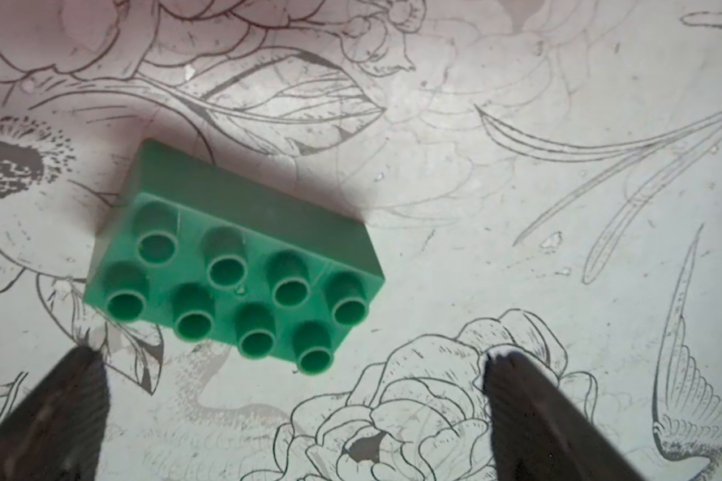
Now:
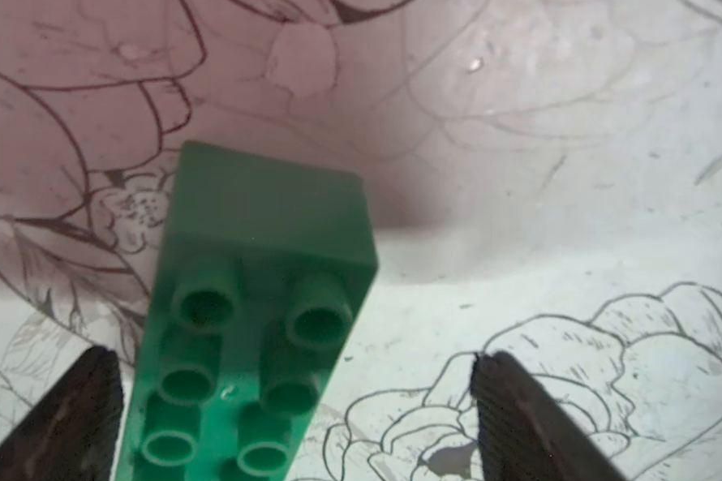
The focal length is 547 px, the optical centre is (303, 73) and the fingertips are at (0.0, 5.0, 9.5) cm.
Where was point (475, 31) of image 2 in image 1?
[379, 158]
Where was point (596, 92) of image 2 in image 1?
[450, 192]
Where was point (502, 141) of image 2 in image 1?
[396, 222]
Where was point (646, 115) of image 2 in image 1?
[481, 205]
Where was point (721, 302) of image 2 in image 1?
[537, 322]
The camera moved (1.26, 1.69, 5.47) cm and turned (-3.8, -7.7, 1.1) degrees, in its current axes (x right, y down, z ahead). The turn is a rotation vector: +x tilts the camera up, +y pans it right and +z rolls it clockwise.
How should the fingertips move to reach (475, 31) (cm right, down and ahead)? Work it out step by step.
Match in image 1: (379, 158)
Lens distortion: small, but non-square pixels can throw off triangulation
Depth ~ 8.5 cm
Right of the camera = (x - centre x) * depth / focal length = (475 - 303) * 8.5 / 547 = 2.7 cm
Down from the camera = (y - centre y) * depth / focal length = (31 - 73) * 8.5 / 547 = -0.7 cm
Offset = (right, down, depth) - fingertips = (2.7, -0.7, 8.5) - (0.0, 5.0, 9.5) = (2.7, -5.7, -1.0) cm
Would closing now pinch that exact spot? no
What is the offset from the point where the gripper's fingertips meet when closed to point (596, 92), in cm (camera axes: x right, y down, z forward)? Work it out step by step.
Match in image 1: (450, 192)
Lens distortion: small
Corrected for the turn = (450, 192) rotated by (3.8, 7.7, -1.1) degrees = (532, 155)
Parallax in x = 532 - 596 = -64 px
Pixels from centre = 532 - 303 = 229 px
Depth = (focal length * move right - pixels from centre * move ahead) / parallax = (547 * 1.26 - 229 * 5.47) / (-64) = (689.22 - 1252.63) / (-64) = -563.41 / (-64) = 8.8 cm
Right of the camera = (x - centre x) * depth / focal length = (596 - 303) * 8.8 / 547 = 4.7 cm
Down from the camera = (y - centre y) * depth / focal length = (92 - 73) * 8.8 / 547 = 0.3 cm
Offset = (right, down, depth) - fingertips = (4.7, 0.3, 8.8) - (0.0, 5.0, 9.5) = (4.7, -4.7, -0.7) cm
Would closing now pinch that exact spot? no
